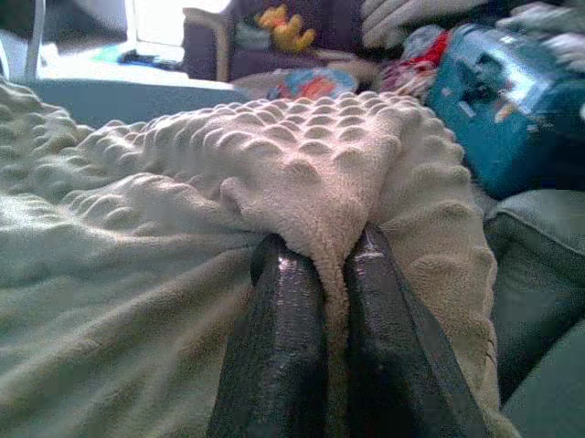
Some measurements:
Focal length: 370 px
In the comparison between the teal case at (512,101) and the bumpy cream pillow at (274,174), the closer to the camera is the bumpy cream pillow.
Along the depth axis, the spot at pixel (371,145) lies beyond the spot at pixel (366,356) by 58 mm.
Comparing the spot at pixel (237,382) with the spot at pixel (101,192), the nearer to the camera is the spot at pixel (237,382).
